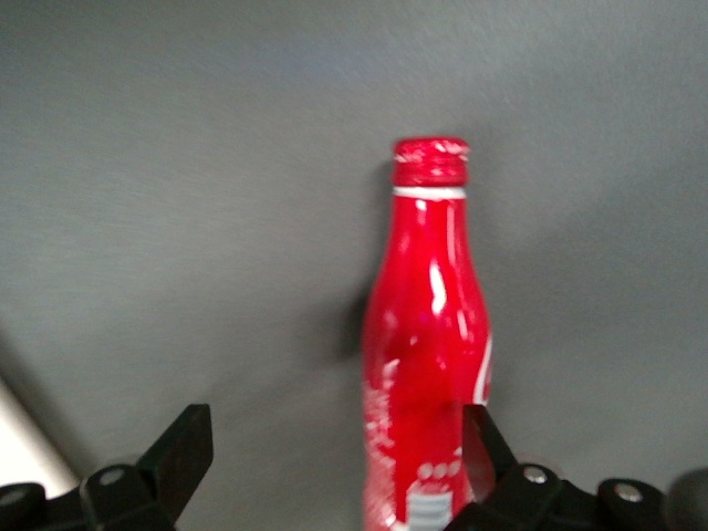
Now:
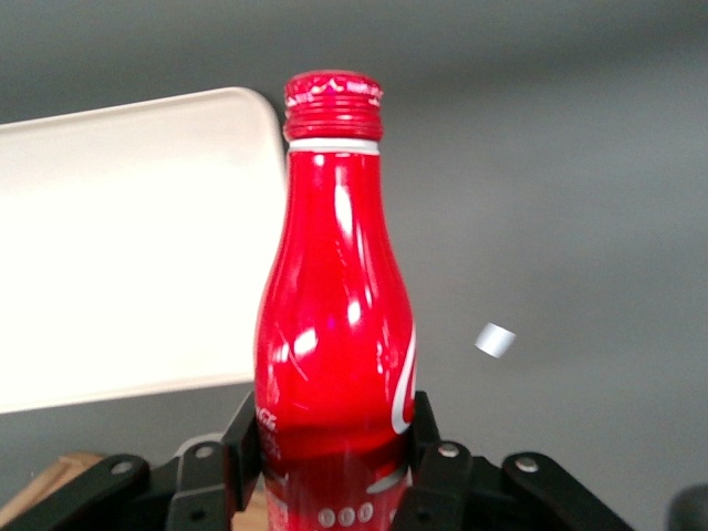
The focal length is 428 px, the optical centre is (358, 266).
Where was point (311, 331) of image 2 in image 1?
moved
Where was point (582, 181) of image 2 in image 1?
[504, 25]
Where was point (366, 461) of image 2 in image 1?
moved
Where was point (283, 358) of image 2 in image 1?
moved
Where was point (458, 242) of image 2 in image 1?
[287, 242]
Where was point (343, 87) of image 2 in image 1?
moved
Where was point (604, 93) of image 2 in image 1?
out of view
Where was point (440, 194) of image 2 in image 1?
[210, 153]
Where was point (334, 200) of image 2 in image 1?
moved
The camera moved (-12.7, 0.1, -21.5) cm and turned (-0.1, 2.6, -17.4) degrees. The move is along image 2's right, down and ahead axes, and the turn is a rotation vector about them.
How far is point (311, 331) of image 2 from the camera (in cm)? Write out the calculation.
Match in image 1: it moved, so can't triangulate
Depth ~ 11.2 cm
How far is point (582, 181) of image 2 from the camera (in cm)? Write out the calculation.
Match in image 1: (504, 25)
Lens distortion: small
Corrected for the turn = (504, 25) rotated by (0.1, -2.6, 17.4) degrees = (547, 79)
Parallax in y = 79 - 181 = -102 px
Pixels from centre = 79 - 266 = -187 px
Depth = (focal length * move down - pixels from centre * move ahead) / parallax = (428 * 0.1 - (-187) * (-21.5)) / (-102) = (42.8 - 4020.5) / (-102) = -3977.7 / (-102) = 39.0 cm
